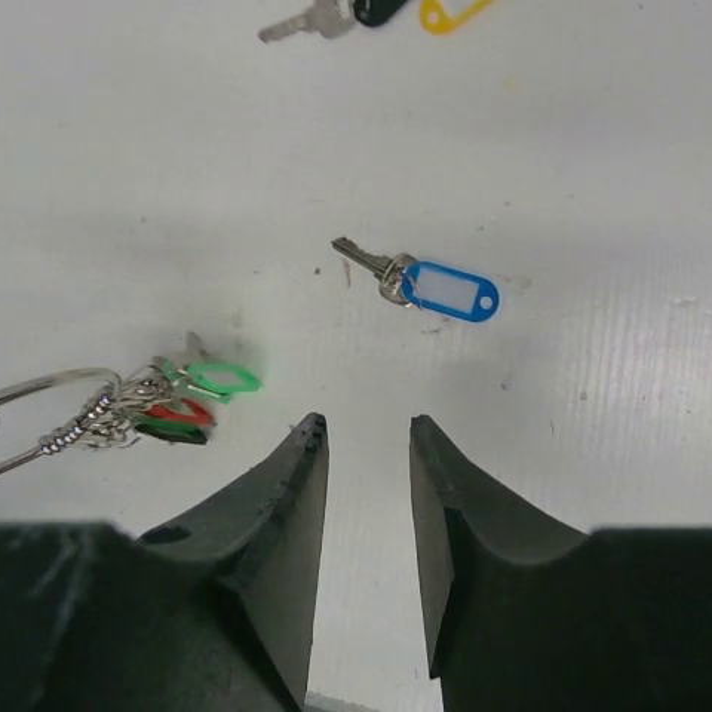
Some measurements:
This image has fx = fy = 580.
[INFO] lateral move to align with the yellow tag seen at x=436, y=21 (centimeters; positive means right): 3.1
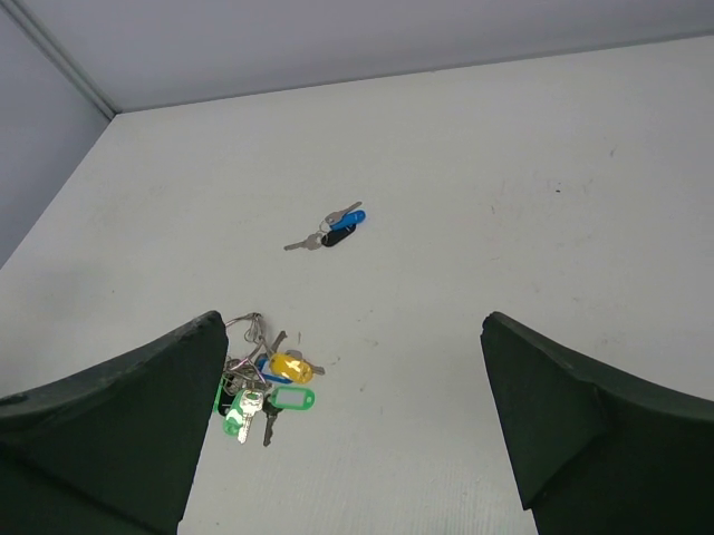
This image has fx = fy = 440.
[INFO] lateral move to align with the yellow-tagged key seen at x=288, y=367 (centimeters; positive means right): -7.2
